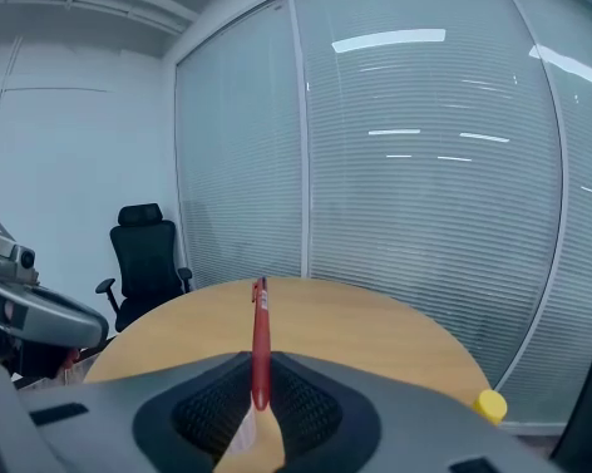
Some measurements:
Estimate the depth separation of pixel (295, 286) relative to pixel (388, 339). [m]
0.332 m
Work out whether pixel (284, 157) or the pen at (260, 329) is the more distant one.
Pixel (284, 157)
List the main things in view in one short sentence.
A gripper, a red pen, a round wooden table, a black chair, a yellow object, and glass panels with blinds are in view.
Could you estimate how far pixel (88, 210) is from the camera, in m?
0.873 m
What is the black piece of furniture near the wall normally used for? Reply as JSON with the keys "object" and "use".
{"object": "office chair", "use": "sitting on, usually while working at a desk or table"}
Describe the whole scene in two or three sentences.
A gripper holds a red pen upright over a round wooden table in an office-like room. Behind the table are a black office chair, a white wall and large glass panels with blinds. A yellow object sits near the right edge of the table, and part of another robotic-looking device shows on the left.
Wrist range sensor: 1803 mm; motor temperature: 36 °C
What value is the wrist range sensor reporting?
The wrist range sensor reports 1803 mm.
